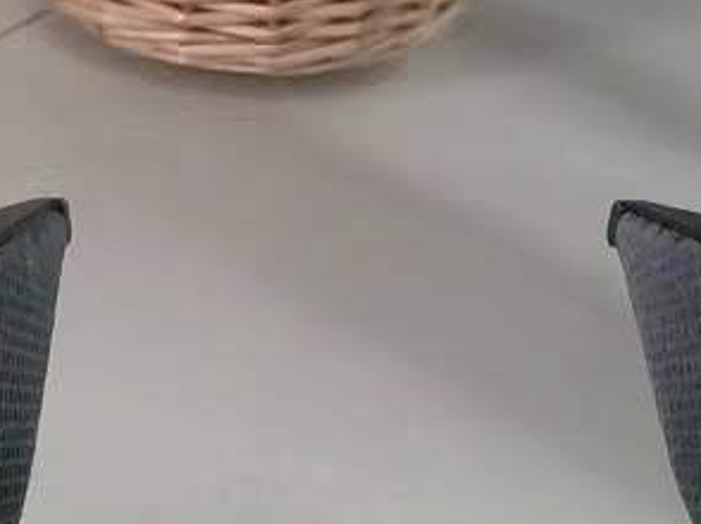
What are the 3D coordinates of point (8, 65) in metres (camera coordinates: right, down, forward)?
(-0.132, -0.076, 0.348)

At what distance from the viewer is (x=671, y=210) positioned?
9.9 cm

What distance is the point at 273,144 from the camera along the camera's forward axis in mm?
343

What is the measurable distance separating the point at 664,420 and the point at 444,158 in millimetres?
266

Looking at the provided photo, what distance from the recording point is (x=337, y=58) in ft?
1.211

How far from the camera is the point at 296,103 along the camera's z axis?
369mm

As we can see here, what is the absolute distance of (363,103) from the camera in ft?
1.247

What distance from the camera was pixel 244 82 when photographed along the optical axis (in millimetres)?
374

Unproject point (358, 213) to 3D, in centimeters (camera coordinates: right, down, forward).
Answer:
(0.2, -1.7, 32.2)

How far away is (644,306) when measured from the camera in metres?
0.104

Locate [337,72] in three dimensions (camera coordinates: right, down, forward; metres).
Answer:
(-0.006, -0.081, 0.398)

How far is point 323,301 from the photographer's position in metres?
0.286

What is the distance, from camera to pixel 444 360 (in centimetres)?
27.7
